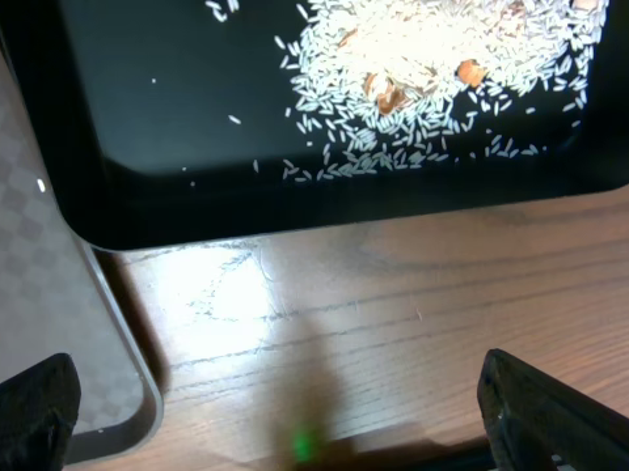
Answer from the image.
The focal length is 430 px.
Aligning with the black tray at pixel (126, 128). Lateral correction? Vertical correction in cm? 7 left, 3 up
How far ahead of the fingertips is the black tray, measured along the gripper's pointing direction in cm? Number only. 14
